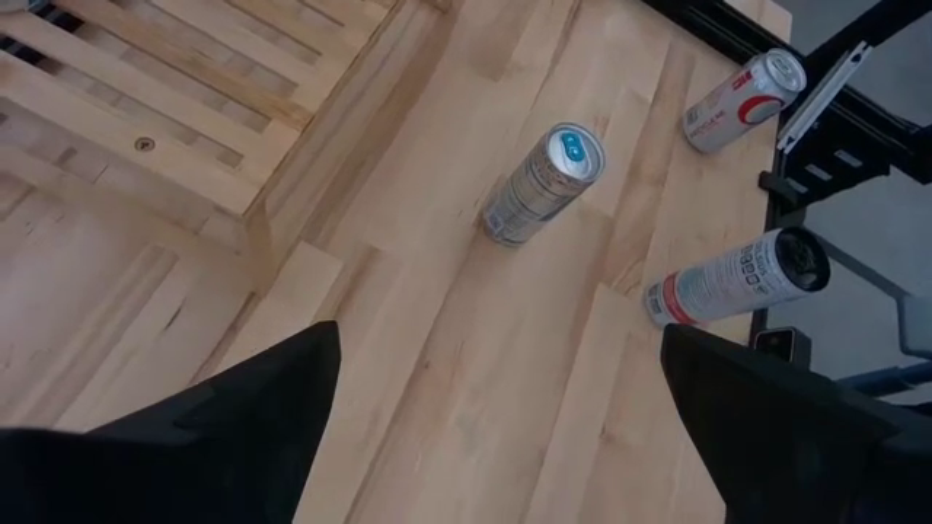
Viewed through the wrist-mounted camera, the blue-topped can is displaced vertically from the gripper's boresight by 0.5 cm up.
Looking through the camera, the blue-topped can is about 34.7 cm away.
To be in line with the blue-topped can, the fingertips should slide 5.7 cm to the right.
